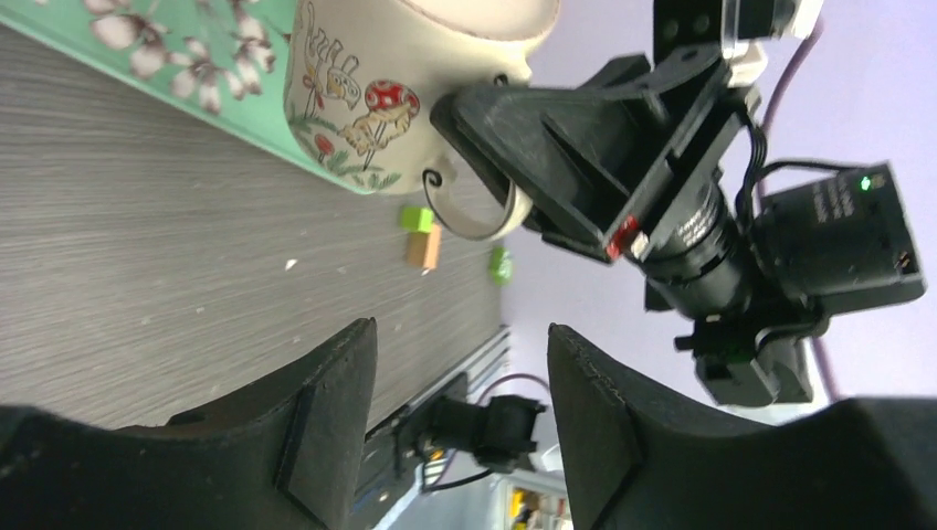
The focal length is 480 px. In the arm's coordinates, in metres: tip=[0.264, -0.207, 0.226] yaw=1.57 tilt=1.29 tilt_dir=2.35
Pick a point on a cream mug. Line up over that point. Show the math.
Cream mug: pixel (385, 54)
Where the gripper would land: (58, 283)
Error right in the image ≈ 0.021 m
Error up in the image ≈ 0.091 m
Image right, in the arm's axes = (cos(yaw), sin(yaw)) = (cos(1.57), sin(1.57)) = (0.001, 1.000)
Image up, in the arm's axes = (-sin(yaw), cos(yaw)) = (-1.000, 0.001)
Move = error right · image right + error up · image up = 0.021 · (0.001, 1.000) + 0.091 · (-1.000, 0.001) = (-0.091, 0.021) m
Goal = tip + move = (0.264, -0.207) + (-0.091, 0.021) = (0.173, -0.186) m
Length of the move = √((-0.091)² + 0.021²) = 0.093 m
Lined up already (within 0.02 m)? 0.093 ≥ 0.02, so no
